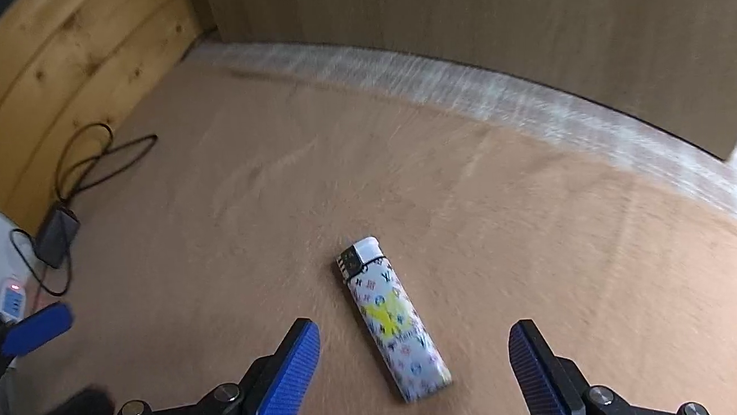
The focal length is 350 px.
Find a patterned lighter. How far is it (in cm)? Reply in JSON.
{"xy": [412, 358], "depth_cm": 14.5}
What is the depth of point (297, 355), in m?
0.099
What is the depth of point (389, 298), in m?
0.160
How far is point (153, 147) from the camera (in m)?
0.283
